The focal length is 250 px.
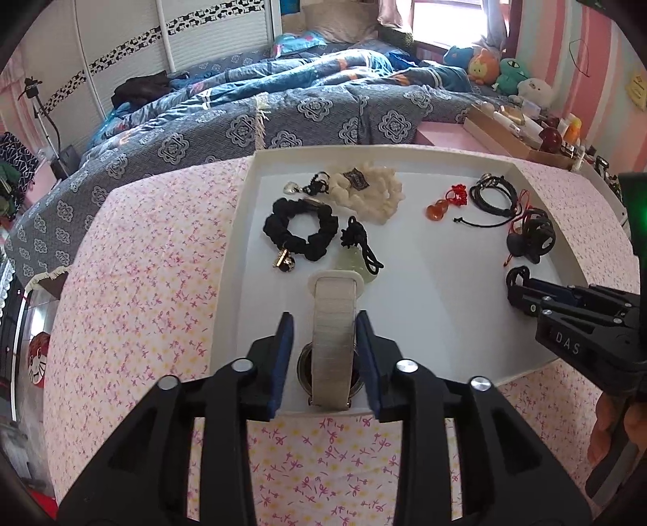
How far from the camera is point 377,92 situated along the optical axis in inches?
20.89

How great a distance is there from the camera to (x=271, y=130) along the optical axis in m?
0.514

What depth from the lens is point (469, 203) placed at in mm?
239

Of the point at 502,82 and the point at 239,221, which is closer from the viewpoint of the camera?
the point at 239,221

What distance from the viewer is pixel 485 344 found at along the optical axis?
154 millimetres

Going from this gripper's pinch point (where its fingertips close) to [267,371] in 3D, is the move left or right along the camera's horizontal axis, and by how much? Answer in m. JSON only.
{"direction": "left", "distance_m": 0.018}

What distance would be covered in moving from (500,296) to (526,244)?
0.241ft

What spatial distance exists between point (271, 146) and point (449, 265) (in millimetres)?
498

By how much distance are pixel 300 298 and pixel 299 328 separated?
2.3cm

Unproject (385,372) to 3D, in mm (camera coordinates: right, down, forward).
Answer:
(21, 38, 75)

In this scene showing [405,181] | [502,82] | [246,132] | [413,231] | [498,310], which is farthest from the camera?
[502,82]

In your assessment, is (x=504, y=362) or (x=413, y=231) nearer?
(x=504, y=362)

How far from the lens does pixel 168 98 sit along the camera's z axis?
992mm

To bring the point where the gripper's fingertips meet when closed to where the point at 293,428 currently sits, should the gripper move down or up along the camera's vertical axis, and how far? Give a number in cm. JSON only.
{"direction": "down", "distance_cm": 7.2}

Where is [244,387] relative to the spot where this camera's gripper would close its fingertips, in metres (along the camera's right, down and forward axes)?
(-0.024, 0.006, -0.062)

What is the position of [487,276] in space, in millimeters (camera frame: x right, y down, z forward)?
(146, 16, 187)

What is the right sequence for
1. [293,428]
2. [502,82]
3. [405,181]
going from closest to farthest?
[293,428], [405,181], [502,82]

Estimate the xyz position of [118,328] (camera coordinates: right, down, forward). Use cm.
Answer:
(-18.5, 6.4, 16.3)

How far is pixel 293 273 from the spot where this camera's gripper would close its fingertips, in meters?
0.071

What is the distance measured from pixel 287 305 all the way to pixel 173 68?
8.510ft

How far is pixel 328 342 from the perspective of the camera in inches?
4.31

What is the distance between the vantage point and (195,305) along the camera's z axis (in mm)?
179

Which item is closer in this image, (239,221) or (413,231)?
(239,221)

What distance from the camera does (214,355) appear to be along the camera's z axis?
0.416ft

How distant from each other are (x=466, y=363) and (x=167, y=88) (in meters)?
2.174

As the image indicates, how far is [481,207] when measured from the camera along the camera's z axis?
0.765ft
